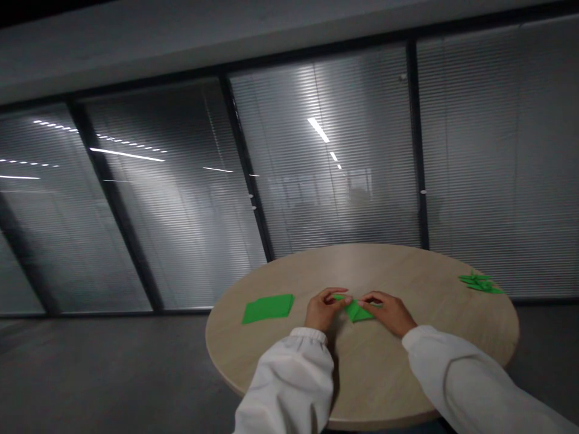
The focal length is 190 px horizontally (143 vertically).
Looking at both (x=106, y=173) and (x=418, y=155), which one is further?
(x=106, y=173)

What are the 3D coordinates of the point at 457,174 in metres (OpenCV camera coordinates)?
(1.013, -0.350, 0.977)

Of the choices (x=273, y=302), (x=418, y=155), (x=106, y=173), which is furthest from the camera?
(x=106, y=173)

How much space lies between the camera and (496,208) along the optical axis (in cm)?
94.0

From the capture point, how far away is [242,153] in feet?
4.400

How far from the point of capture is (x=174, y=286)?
2.209m

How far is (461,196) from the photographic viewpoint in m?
0.992

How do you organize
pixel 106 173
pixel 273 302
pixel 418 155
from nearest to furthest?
pixel 273 302
pixel 418 155
pixel 106 173

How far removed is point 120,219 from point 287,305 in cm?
184.1

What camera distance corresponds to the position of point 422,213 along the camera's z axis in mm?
1083

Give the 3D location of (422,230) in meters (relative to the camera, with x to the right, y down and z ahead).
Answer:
(0.866, 0.118, 1.106)

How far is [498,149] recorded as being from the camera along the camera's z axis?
881mm

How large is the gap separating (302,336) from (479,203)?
135.7 centimetres

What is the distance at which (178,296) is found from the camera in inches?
88.99

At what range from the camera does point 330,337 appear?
398mm

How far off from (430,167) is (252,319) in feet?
4.324

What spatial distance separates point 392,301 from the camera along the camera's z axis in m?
0.352

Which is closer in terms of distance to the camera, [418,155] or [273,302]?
[273,302]

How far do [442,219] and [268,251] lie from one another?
48.93 inches

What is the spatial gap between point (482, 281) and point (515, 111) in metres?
1.295

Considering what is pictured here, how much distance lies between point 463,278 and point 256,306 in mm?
622

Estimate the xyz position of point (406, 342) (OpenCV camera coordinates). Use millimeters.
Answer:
(199, 288, 294)
